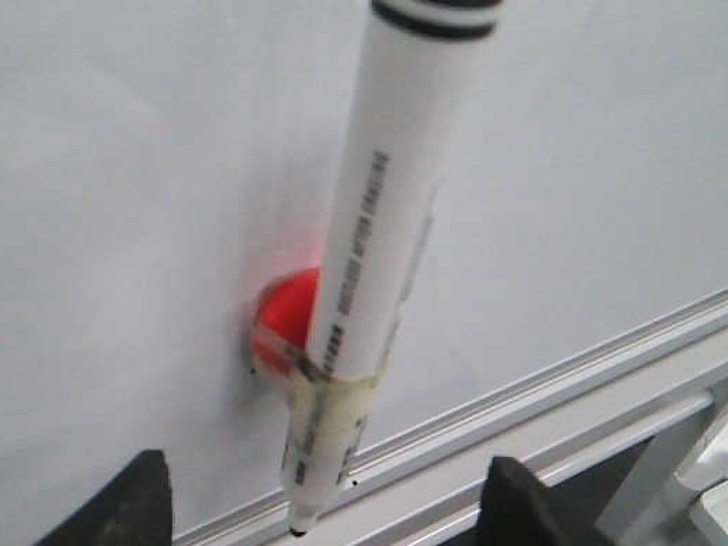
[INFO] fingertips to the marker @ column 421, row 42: 7.4 centimetres
